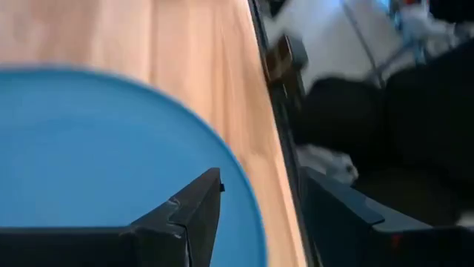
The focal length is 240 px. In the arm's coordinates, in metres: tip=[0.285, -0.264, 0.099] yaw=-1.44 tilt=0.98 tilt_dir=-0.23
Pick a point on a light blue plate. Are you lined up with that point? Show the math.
Light blue plate: pixel (106, 147)
Spot straight below the gripper: (191, 221)
Offset right in the image ≈ -0.073 m
Offset up in the image ≈ 0.047 m
Image right, in the arm's axes = (cos(yaw), sin(yaw)) = (cos(-1.44), sin(-1.44)) = (0.130, -0.991)
Image up, in the arm's axes = (-sin(yaw), cos(yaw)) = (0.991, 0.130)
Move = offset right × image right + offset up × image up = -0.073 × (0.130, -0.991) + 0.047 × (0.991, 0.130) = (0.037, 0.078) m
Goal = tip + move = (0.285, -0.264) + (0.037, 0.078) = (0.322, -0.186) m
Distance to move = √(0.037² + 0.078²) = 0.086 m
Lined up (within 0.02 m)? 0.086 ≥ 0.02, so no
